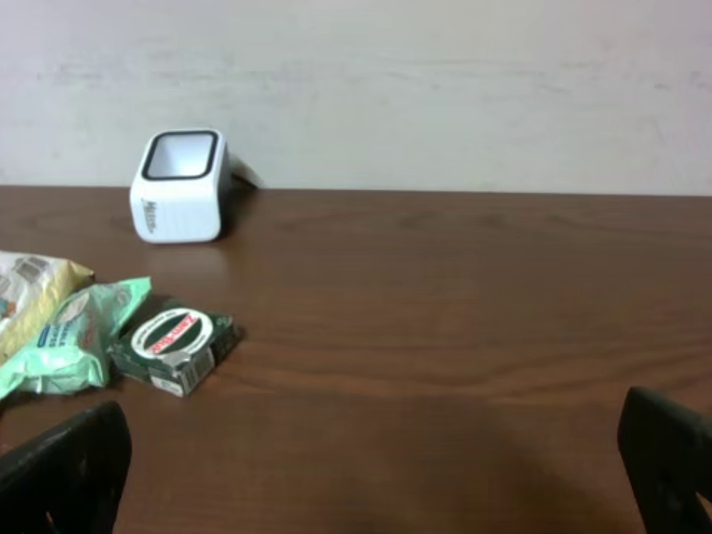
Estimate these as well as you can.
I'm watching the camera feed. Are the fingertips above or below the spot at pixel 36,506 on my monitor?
above

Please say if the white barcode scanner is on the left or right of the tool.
left

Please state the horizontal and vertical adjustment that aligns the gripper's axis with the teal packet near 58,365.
left: 19.6 centimetres and down: 11.4 centimetres

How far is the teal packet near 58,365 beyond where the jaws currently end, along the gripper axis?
17.7 centimetres

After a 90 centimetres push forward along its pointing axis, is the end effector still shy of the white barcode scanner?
no

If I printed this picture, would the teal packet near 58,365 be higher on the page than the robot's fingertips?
yes

